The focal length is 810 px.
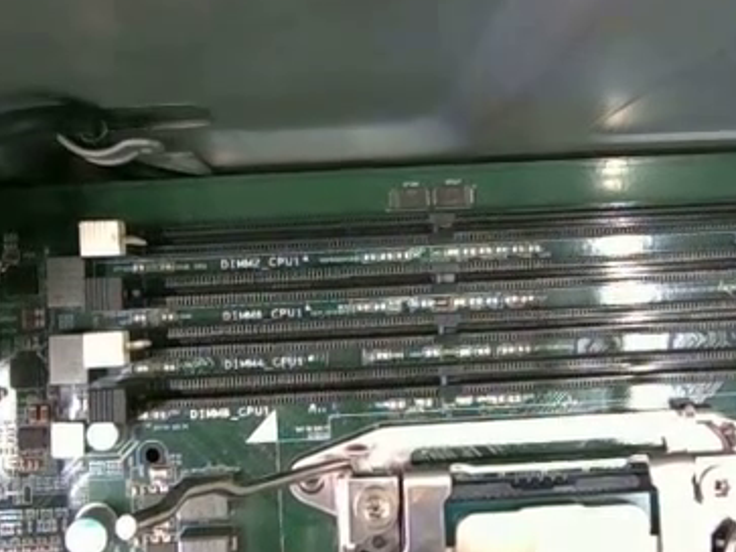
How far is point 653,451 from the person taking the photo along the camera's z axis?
16.4cm

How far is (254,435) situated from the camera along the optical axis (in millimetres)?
163

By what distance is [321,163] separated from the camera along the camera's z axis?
0.17m

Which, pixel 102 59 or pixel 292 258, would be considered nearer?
pixel 102 59

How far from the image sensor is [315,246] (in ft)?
0.54

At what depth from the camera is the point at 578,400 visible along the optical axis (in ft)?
0.54

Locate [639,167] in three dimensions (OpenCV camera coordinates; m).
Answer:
(0.056, -0.022, 0.167)

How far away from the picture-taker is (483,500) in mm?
160

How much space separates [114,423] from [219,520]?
33mm

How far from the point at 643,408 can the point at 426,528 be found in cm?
5.1

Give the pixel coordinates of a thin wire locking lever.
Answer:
(222, 490)

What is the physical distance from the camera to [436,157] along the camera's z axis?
167 mm

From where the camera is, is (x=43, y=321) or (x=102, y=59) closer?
(x=102, y=59)

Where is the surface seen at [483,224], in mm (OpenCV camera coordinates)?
(23, -11, 165)

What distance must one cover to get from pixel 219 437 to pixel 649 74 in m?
0.10

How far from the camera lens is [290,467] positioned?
0.16 meters

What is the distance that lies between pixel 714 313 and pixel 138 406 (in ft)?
0.39
